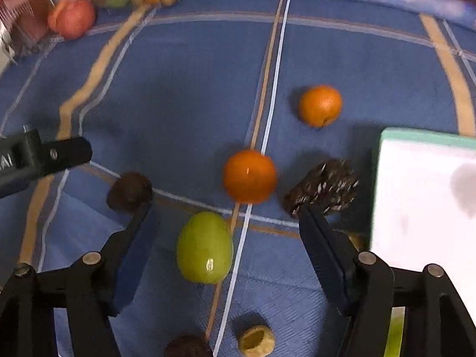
The breadth of the small orange @ (249,174) is about 3.7 cm.
From the viewpoint of this photo, the green fruit @ (205,239) is 15.0 cm away.
